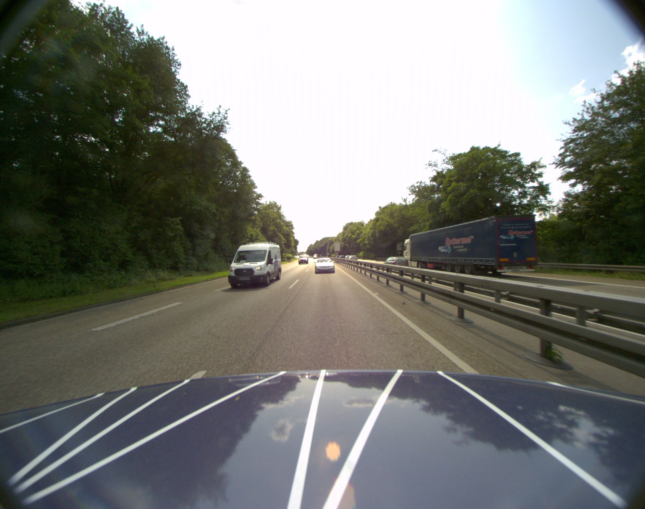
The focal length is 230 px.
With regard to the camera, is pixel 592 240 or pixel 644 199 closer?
pixel 644 199

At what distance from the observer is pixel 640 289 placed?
1001 cm

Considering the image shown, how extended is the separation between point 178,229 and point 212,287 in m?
8.20

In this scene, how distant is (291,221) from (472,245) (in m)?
62.2

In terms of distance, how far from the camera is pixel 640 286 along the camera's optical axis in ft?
35.3

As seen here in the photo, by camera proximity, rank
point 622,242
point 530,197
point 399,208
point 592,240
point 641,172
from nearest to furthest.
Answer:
point 641,172 < point 622,242 < point 592,240 < point 530,197 < point 399,208

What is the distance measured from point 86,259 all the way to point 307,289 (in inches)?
513

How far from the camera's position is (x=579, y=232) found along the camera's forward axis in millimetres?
18031

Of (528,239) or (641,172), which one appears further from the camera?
(641,172)

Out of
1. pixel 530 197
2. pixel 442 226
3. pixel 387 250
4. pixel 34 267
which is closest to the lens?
pixel 34 267

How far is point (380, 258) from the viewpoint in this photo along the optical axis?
63.3 metres

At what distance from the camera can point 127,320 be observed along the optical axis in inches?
261

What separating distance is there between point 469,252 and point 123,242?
76.8ft

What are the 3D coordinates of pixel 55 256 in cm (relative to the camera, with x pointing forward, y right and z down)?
(1046, -1238, 0)

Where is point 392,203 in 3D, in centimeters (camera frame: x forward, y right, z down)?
(6318, 1906, -1487)

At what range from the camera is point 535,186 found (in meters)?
24.6

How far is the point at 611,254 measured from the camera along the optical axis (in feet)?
50.5

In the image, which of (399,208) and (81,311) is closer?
(81,311)

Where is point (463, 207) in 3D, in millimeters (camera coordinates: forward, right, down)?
(28839, 17827, -6297)

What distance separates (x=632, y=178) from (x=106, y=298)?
1080 inches

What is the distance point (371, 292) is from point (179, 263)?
16824mm

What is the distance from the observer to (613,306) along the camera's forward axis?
24.5ft

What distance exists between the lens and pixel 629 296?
29.1 feet
